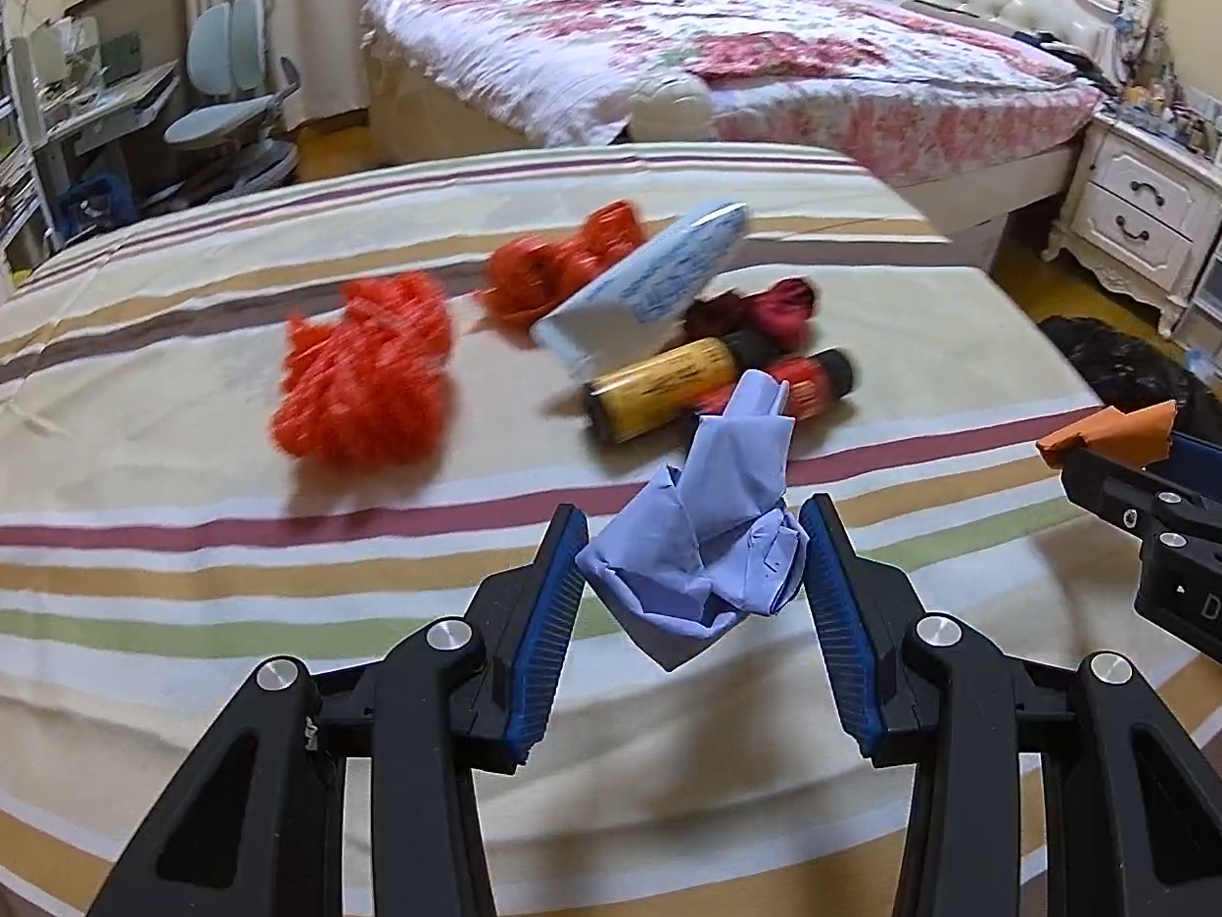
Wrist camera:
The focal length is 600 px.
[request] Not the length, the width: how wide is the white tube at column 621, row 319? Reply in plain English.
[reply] The width across the white tube at column 621, row 319 works out to 3.0 centimeters.
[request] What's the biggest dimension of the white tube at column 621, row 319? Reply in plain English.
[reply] In real life, the white tube at column 621, row 319 is about 8.8 centimeters long.
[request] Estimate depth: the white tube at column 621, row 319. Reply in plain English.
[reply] The distance between the lens and the white tube at column 621, row 319 is 21.6 centimeters.
